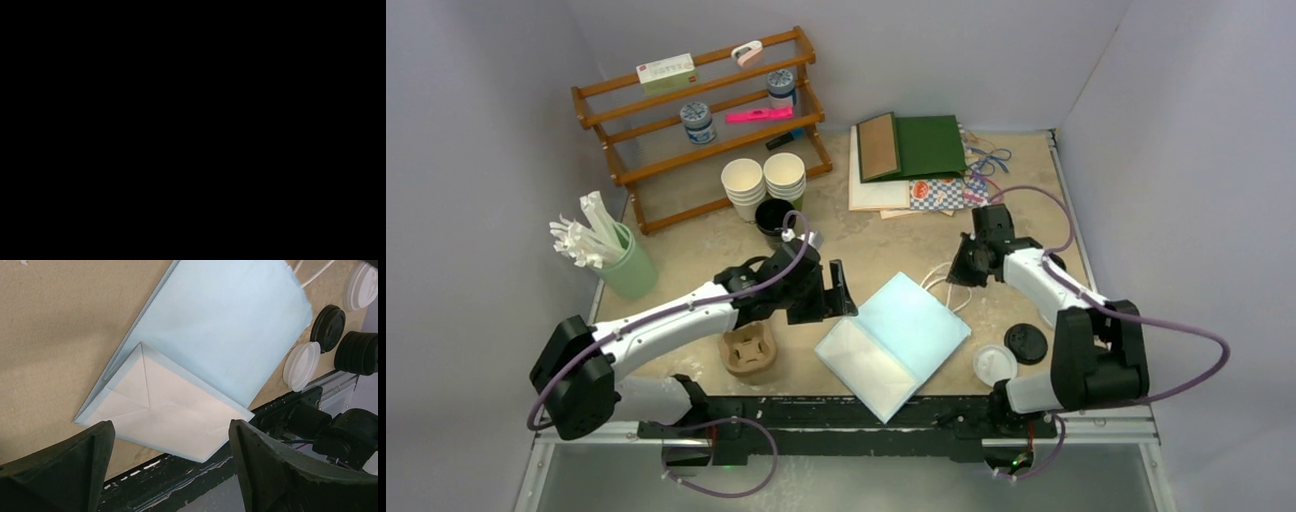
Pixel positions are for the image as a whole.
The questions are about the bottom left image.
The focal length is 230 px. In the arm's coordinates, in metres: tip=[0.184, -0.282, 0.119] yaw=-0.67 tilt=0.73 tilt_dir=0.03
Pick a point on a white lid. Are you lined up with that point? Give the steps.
White lid: at (303, 365)
Spot straight below the gripper: (116, 378)
Offset right in the picture ≈ 0.315 m
Offset up in the picture ≈ -0.036 m, after correcting for the viewing angle (in raw pixels, the point is above the landing spot)
Picture right, in the arm's axes = (cos(yaw), sin(yaw)) = (cos(-0.67), sin(-0.67)) = (0.784, -0.621)
Picture up, in the arm's axes = (-sin(yaw), cos(yaw)) = (0.621, 0.784)
Move = offset right × picture right + offset up × picture up = 0.315 × (0.784, -0.621) + (-0.036) × (0.621, 0.784) = (0.225, -0.224) m
Goal = tip + move = (0.184, -0.282) + (0.225, -0.224) = (0.409, -0.506) m
Length of the move = √(0.225² + (-0.224)²) = 0.317 m
Lined up (within 0.02 m)? 0.317 ≥ 0.02, so no
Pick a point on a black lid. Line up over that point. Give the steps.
Black lid: at (327, 327)
Spot straight below the gripper: (116, 378)
Offset right in the picture ≈ 0.372 m
Offset up in the picture ≈ 0.025 m
Picture right, in the arm's axes = (cos(yaw), sin(yaw)) = (cos(-0.67), sin(-0.67)) = (0.784, -0.621)
Picture up, in the arm's axes = (-sin(yaw), cos(yaw)) = (0.621, 0.784)
Move = offset right × picture right + offset up × picture up = 0.372 × (0.784, -0.621) + 0.025 × (0.621, 0.784) = (0.307, -0.211) m
Goal = tip + move = (0.184, -0.282) + (0.307, -0.211) = (0.491, -0.493) m
Length of the move = √(0.307² + (-0.211)²) = 0.373 m
Lined up to begin with (within 0.02 m)? 0.373 ≥ 0.02, so no
